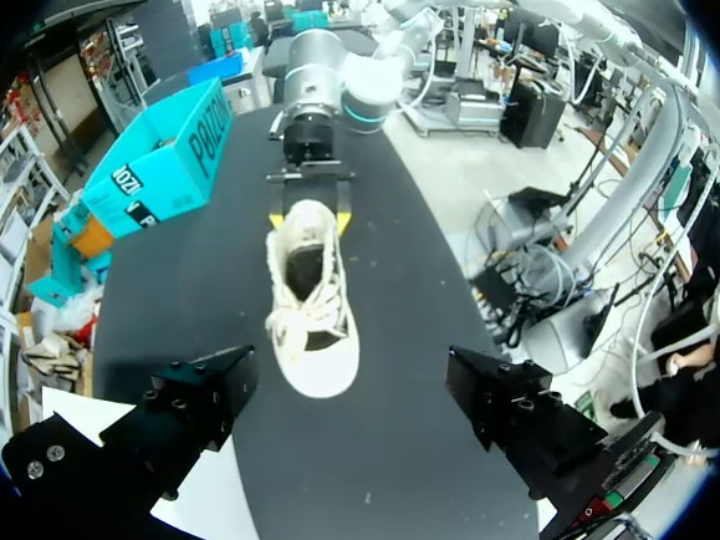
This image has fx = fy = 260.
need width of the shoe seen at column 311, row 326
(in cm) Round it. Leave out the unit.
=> 8
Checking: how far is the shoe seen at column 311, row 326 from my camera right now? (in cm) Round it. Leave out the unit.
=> 26
